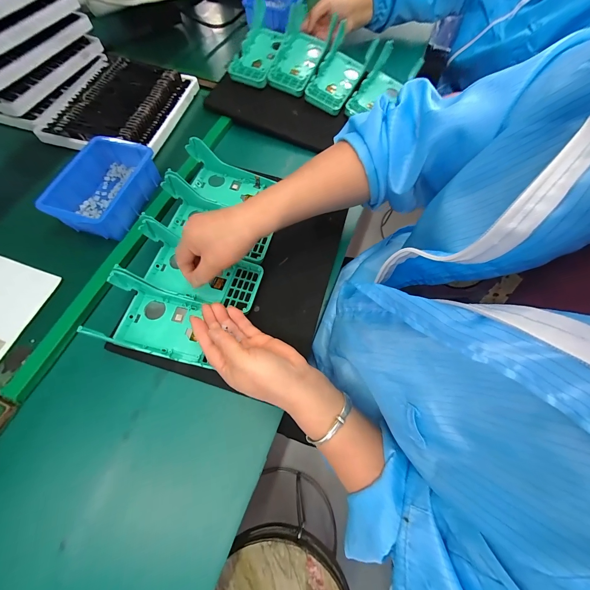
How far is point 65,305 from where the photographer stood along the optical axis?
353mm

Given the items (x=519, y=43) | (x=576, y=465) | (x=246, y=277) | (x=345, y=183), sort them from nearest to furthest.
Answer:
(x=576, y=465) → (x=345, y=183) → (x=246, y=277) → (x=519, y=43)

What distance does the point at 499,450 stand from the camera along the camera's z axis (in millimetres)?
167

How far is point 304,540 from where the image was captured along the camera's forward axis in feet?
1.634

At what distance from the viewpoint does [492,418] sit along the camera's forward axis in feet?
0.561

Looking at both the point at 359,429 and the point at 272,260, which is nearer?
the point at 359,429

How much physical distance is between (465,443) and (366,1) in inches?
31.96

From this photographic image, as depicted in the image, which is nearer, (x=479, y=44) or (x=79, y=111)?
(x=79, y=111)

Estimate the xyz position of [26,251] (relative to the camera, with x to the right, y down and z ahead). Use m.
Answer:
(-0.384, -0.062, 0.383)

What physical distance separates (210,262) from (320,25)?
0.609 metres

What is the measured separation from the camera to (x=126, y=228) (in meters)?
0.390

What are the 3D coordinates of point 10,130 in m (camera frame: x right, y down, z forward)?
(-0.514, -0.296, 0.484)

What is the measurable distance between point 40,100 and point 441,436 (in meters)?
0.763

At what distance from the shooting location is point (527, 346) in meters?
0.143

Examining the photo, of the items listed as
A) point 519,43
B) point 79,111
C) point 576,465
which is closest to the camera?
point 576,465

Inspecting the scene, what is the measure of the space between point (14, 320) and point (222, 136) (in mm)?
429

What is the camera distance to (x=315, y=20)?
54.8 centimetres

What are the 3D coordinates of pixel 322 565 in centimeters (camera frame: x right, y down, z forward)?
(4.9, 47.6, 47.2)

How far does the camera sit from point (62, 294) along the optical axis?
0.355 meters

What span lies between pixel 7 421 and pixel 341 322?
1.286ft

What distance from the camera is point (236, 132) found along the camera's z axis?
19.77 inches

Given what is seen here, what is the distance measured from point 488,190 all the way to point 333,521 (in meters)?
1.025

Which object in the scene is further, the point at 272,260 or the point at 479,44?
the point at 479,44
